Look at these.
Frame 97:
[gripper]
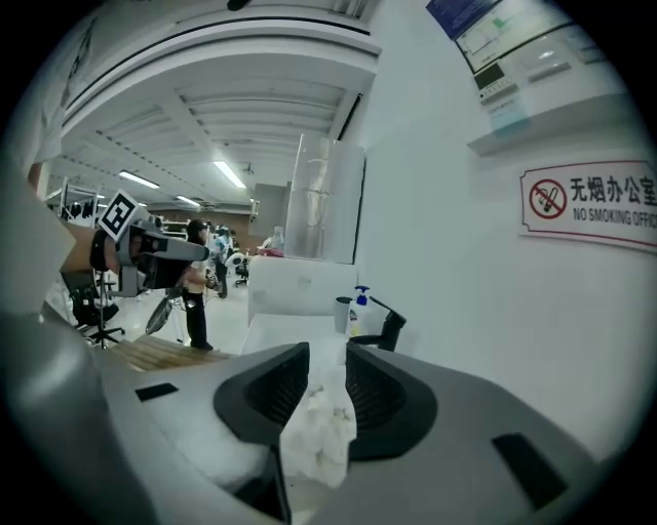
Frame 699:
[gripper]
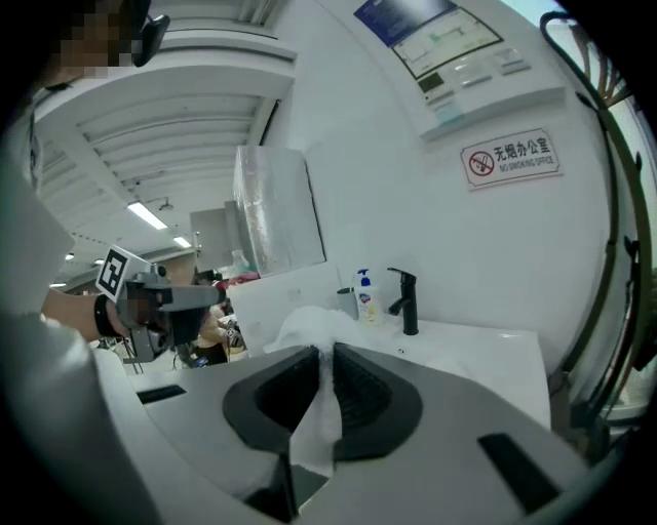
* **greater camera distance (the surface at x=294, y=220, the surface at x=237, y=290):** The surface at x=294, y=220.
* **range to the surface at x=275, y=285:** 62.0 centimeters.
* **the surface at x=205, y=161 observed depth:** 150.8 centimeters.
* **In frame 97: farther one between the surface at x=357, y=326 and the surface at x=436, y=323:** The surface at x=357, y=326.
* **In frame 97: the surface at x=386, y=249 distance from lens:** 54.5 centimeters.
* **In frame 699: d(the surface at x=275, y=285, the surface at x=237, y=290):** 15.2 centimeters.
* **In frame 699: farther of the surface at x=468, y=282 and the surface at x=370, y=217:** The surface at x=370, y=217.
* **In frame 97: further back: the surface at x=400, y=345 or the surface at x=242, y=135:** The surface at x=242, y=135.
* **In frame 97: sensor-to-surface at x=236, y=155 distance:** 215.0 centimeters.
